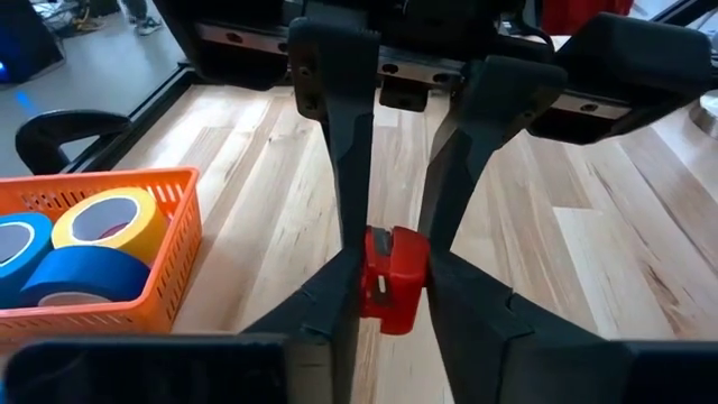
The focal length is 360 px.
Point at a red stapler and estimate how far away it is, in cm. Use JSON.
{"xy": [390, 278], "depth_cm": 9.6}
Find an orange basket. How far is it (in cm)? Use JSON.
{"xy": [168, 264], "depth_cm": 21.6}
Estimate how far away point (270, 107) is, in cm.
44.3
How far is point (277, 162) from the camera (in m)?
0.360
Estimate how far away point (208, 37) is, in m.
0.141
